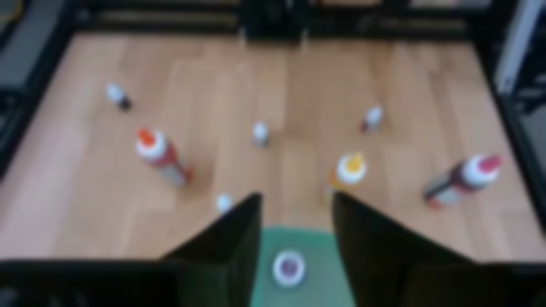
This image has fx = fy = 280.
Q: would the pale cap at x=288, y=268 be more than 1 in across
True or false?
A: True
